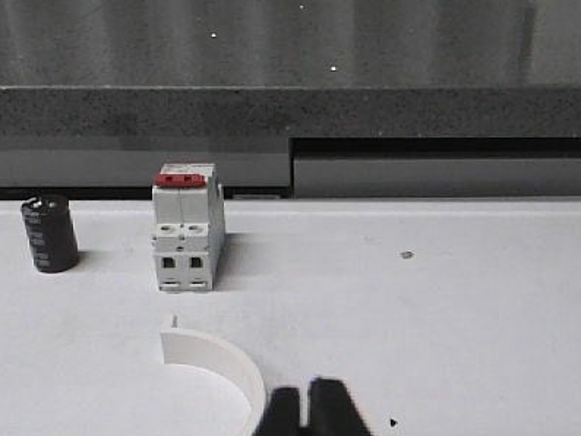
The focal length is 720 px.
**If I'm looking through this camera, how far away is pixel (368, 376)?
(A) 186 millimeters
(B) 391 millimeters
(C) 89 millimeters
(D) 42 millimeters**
B

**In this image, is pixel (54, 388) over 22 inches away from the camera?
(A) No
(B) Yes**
A

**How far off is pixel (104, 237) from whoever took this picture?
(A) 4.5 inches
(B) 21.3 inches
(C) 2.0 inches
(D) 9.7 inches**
B

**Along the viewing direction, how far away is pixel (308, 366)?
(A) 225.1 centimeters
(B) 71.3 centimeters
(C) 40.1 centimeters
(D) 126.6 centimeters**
C

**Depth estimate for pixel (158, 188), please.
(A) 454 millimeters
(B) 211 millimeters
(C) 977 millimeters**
A

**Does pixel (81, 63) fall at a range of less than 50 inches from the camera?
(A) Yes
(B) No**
A

